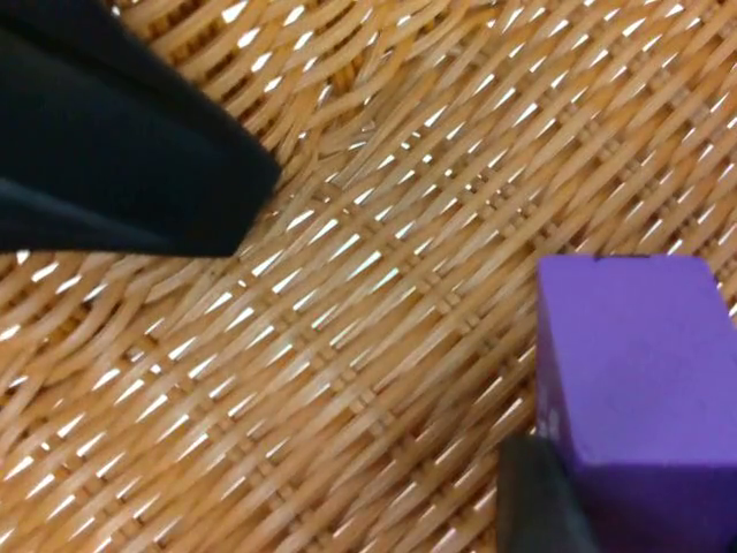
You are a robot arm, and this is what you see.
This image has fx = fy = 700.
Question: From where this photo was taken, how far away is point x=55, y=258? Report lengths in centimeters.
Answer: Approximately 14.6 centimeters.

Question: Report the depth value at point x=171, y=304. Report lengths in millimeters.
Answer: Approximately 147 millimeters.

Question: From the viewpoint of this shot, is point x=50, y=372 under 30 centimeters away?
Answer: Yes.

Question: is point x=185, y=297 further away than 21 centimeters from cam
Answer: No.

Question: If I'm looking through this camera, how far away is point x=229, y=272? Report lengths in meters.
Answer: Approximately 0.148 meters.

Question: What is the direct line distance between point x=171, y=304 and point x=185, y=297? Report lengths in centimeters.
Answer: Approximately 0.3 centimeters.

